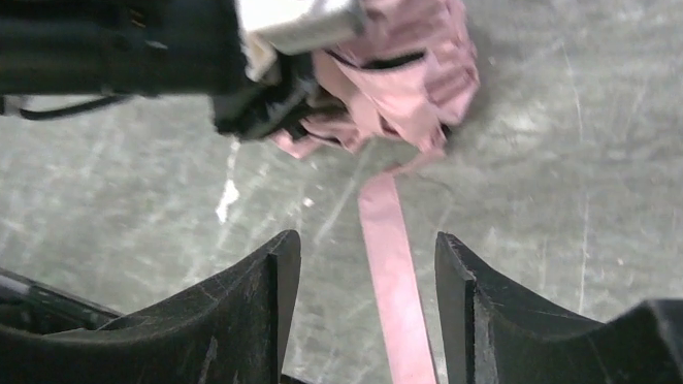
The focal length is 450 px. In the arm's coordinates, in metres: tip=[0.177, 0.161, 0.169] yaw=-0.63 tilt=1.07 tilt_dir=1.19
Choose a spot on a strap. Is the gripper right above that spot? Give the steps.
Strap: at (398, 294)
Going straight down, the gripper lands at: (476, 250)
Offset right in the image ≈ -0.056 m
Offset up in the image ≈ -0.031 m
Image right, in the arm's axes = (cos(yaw), sin(yaw)) = (cos(-0.63), sin(-0.63)) = (0.808, -0.589)
Image up, in the arm's axes = (-sin(yaw), cos(yaw)) = (0.589, 0.808)
Move = offset right · image right + offset up · image up = -0.056 · (0.808, -0.589) + (-0.031) · (0.589, 0.808) = (-0.064, 0.008) m
Goal = tip + move = (0.177, 0.161) + (-0.064, 0.008) = (0.113, 0.169) m
Length of the move = √((-0.064)² + 0.008²) = 0.064 m
Lined up (within 0.02 m)? 0.064 ≥ 0.02, so no
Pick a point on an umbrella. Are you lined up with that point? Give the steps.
Umbrella: at (402, 67)
Going straight down, the gripper lands at: (476, 250)
Offset right in the image ≈ -0.015 m
Offset up in the image ≈ 0.094 m
Image right, in the arm's axes = (cos(yaw), sin(yaw)) = (cos(-0.63), sin(-0.63)) = (0.808, -0.589)
Image up, in the arm's axes = (-sin(yaw), cos(yaw)) = (0.589, 0.808)
Move = offset right · image right + offset up · image up = -0.015 · (0.808, -0.589) + 0.094 · (0.589, 0.808) = (0.043, 0.085) m
Goal = tip + move = (0.177, 0.161) + (0.043, 0.085) = (0.220, 0.246) m
Length of the move = √(0.043² + 0.085²) = 0.095 m
Lined up (within 0.02 m)? 0.095 ≥ 0.02, so no
